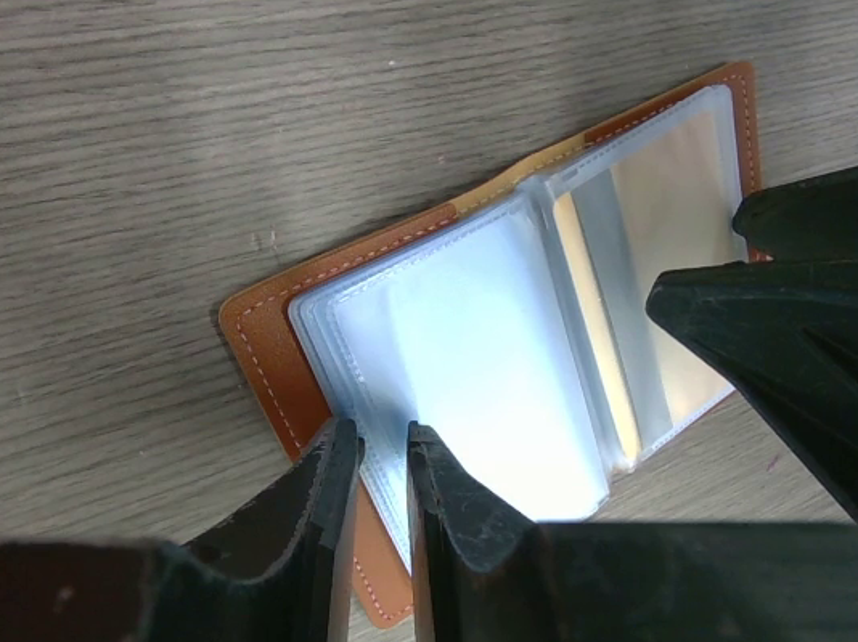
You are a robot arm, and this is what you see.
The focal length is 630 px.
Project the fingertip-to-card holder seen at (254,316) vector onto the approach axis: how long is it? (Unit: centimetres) ~1.3 cm
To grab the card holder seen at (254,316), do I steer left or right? left
